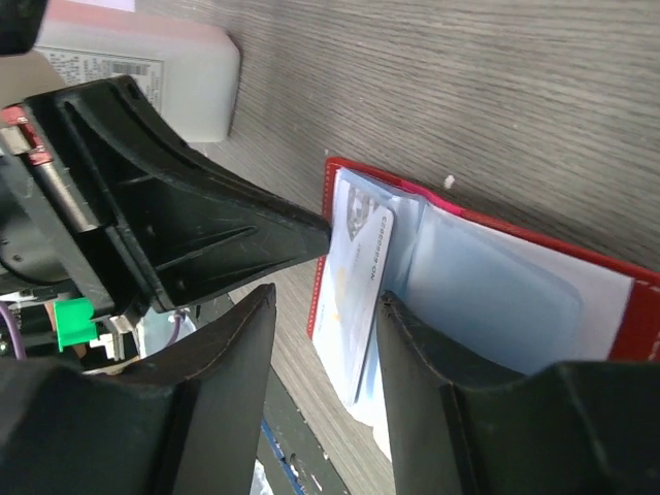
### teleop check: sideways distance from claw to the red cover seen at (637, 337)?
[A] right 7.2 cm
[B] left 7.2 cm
A

